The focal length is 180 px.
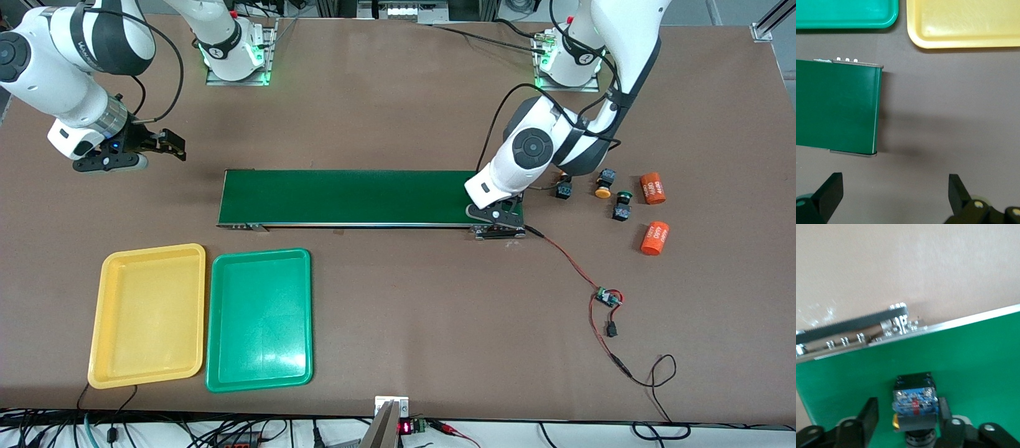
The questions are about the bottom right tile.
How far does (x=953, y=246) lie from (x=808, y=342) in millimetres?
184

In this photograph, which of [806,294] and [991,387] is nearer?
[991,387]

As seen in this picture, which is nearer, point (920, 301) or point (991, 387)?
point (991, 387)

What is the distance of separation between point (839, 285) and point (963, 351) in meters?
0.160

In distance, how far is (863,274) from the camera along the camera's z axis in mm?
214

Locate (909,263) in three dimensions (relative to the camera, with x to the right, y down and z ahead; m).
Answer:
(0.002, -0.084, 0.212)

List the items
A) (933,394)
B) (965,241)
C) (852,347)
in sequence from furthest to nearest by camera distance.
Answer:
1. (965,241)
2. (852,347)
3. (933,394)

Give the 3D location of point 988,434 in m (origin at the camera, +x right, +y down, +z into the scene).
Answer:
(0.045, 0.055, 0.097)

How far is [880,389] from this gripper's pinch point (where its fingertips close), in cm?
3.0

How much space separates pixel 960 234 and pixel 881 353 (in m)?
0.163

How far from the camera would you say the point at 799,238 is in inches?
8.12

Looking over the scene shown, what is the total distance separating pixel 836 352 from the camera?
0.166 meters

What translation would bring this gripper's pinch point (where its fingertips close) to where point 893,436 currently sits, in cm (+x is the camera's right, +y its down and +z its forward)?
(-1.5, 3.8, 1.8)

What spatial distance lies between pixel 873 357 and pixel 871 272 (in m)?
0.106

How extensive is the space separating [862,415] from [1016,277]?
228 millimetres

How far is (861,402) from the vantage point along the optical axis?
17.5cm

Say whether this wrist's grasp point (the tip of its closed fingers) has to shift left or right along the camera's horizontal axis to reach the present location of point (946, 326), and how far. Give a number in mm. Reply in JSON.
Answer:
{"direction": "right", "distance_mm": 35}

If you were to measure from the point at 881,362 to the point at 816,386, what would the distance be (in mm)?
65

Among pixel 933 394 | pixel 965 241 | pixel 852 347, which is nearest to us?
pixel 933 394

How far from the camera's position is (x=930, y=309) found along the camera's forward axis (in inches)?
8.82

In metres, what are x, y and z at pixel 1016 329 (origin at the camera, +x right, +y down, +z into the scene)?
(0.098, -0.006, 0.157)

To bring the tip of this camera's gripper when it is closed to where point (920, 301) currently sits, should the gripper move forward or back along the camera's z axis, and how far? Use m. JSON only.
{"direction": "forward", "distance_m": 0.058}

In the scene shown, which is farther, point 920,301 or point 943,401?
point 920,301

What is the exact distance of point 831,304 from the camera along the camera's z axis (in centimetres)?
22.2

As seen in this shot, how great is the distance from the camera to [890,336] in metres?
0.169

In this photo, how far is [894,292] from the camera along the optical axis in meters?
0.219

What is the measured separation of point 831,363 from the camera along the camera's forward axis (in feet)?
0.547
